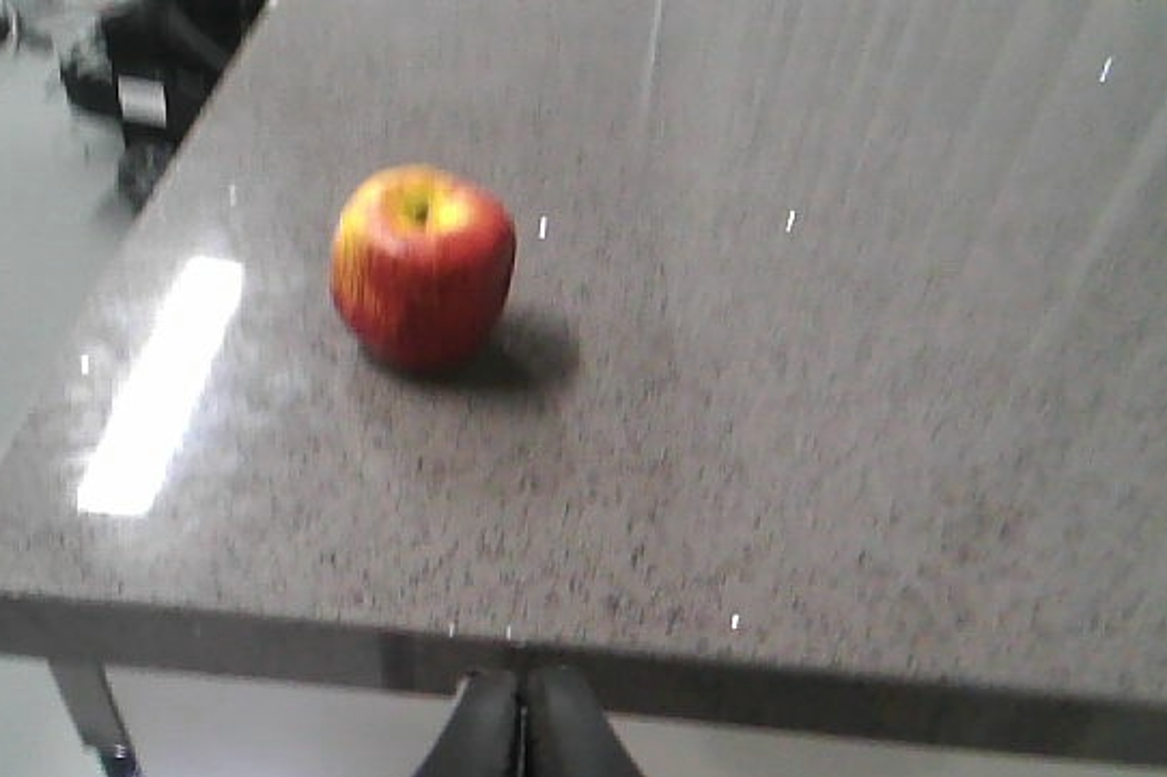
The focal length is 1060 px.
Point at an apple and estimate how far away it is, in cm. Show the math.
Location: (425, 246)
Opposite edges: (387, 362), (451, 173)
Size in pixels = √((451 − 387)² + (362 − 173)²) = 200 px
Physical size ≈ 7.6 cm
Distance from the camera = focal length × physical size / size in pixels = 1060 × 7.6 / 200 = 40.3 cm
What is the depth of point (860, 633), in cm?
34.7
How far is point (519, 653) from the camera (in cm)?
32.6
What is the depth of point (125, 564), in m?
0.334
